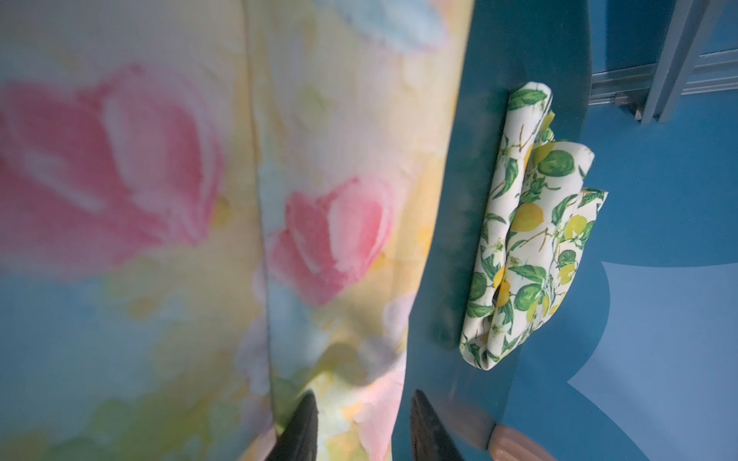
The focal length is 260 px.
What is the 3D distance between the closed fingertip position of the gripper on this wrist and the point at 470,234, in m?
0.126

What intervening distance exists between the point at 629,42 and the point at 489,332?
0.397 meters

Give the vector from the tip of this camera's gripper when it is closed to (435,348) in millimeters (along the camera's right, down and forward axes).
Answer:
(49, 11, 80)

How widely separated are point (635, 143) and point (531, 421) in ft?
1.596

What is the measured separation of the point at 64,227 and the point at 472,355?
0.720ft

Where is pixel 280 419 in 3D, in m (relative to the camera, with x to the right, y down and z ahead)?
(-0.028, 0.052, 0.085)

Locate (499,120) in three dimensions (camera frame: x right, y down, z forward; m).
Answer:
(0.090, -0.081, 0.172)

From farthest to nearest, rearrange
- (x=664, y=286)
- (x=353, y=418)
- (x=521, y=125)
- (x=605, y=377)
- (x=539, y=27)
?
1. (x=605, y=377)
2. (x=664, y=286)
3. (x=539, y=27)
4. (x=521, y=125)
5. (x=353, y=418)

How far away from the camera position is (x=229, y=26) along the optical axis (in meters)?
0.051

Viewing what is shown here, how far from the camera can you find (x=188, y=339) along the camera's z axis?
0.062 metres

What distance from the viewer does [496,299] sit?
0.622ft

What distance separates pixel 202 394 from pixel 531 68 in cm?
26.7

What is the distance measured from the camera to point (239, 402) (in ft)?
0.247

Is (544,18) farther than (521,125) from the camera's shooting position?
Yes

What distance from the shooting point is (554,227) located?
0.575ft

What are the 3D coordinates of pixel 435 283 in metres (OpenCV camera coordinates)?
(0.042, 0.019, 0.153)

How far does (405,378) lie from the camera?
15.1cm

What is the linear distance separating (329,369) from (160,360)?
0.050m

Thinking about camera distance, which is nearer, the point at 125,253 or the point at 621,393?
the point at 125,253

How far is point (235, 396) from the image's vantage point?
74 millimetres

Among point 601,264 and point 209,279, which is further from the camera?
point 601,264

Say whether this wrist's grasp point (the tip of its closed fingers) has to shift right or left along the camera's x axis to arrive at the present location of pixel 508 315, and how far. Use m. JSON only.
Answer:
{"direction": "right", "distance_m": 0.103}

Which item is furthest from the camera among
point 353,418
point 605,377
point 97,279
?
point 605,377

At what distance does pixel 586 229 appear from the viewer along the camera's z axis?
28.1cm

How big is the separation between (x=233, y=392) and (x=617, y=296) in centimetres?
57.6

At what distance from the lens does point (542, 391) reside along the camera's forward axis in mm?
490

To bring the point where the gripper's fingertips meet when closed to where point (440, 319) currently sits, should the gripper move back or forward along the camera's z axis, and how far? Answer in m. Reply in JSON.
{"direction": "forward", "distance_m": 0.077}
